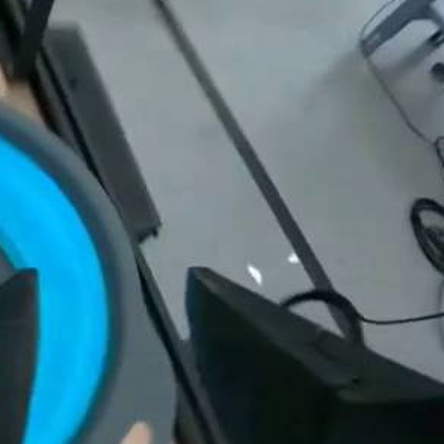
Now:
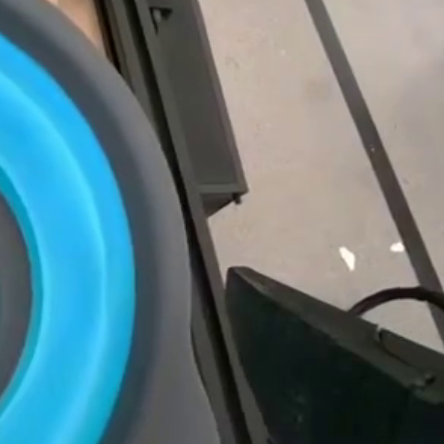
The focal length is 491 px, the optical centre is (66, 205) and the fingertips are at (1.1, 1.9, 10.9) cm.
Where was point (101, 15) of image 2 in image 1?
[39, 103]
